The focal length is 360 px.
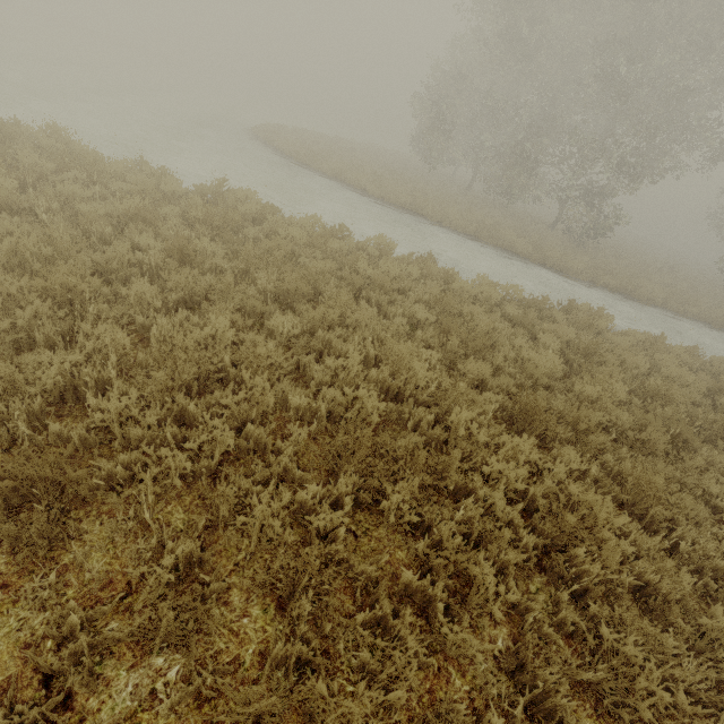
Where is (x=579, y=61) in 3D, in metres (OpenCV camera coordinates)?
(13.03, -17.97, 21.66)

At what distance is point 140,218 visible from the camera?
21.7 ft

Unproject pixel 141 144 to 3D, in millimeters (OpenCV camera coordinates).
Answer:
(-8386, -8300, 13797)

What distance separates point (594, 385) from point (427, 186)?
19.8m

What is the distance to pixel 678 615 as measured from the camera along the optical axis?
336cm

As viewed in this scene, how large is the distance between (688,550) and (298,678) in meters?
4.60

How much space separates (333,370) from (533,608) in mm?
3277

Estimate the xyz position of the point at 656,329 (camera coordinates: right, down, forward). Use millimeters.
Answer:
(10952, -1198, 13453)

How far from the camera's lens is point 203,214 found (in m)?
7.36

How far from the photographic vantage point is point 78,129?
12.9 metres

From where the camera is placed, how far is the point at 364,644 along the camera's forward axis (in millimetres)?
2752

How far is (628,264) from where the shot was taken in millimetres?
22328

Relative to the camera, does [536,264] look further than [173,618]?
Yes

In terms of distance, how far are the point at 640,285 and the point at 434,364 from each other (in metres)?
16.5

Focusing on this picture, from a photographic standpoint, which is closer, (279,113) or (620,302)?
(620,302)

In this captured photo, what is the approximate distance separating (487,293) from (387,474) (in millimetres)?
6523

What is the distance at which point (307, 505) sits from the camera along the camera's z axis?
337cm

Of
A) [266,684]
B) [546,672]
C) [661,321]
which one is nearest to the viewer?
[266,684]

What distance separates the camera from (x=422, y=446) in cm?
420

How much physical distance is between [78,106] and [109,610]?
21.3 m

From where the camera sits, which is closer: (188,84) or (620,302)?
(620,302)

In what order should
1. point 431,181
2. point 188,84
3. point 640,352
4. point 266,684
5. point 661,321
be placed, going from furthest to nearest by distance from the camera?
point 188,84 → point 431,181 → point 661,321 → point 640,352 → point 266,684
